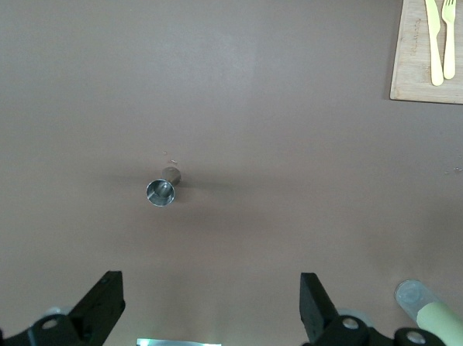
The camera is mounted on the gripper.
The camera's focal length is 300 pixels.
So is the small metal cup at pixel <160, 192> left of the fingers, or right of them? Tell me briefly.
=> That's left.
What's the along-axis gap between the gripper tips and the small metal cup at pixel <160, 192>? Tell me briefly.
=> 14.2 inches more.
